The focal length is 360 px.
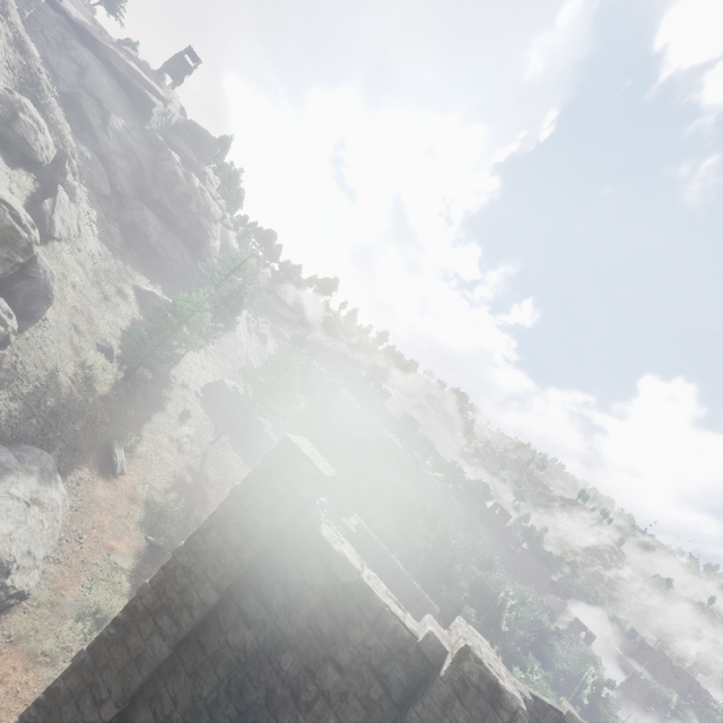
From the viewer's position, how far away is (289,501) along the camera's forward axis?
24.1 feet

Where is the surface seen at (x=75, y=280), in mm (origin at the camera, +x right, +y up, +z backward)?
(-22082, 6228, -27875)

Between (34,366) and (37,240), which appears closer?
(37,240)

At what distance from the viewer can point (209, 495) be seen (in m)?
28.3

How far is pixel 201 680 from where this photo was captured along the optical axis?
6.99m

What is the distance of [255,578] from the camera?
7395mm

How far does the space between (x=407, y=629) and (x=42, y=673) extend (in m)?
14.3

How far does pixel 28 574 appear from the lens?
44.9 feet

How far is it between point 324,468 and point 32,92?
128 ft

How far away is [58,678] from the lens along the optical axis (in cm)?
709

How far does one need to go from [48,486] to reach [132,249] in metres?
36.4

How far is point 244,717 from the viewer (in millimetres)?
6680

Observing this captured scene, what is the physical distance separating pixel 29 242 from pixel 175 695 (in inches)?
702

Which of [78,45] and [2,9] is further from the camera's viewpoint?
[78,45]

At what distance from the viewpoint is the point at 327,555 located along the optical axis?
7.29 meters

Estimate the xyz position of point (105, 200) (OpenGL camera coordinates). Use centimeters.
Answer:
(-3030, 1906, -4281)

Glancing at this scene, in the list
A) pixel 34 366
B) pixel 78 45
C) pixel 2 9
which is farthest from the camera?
pixel 78 45

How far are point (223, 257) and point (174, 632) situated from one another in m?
49.6

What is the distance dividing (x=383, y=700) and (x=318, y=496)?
12.1 ft

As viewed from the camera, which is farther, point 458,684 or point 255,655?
point 255,655

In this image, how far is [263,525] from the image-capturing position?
24.0ft

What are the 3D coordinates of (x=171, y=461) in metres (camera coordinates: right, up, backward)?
(-14.05, -7.38, -26.69)

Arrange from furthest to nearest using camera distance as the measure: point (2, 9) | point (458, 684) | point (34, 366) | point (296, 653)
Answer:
point (2, 9)
point (34, 366)
point (296, 653)
point (458, 684)
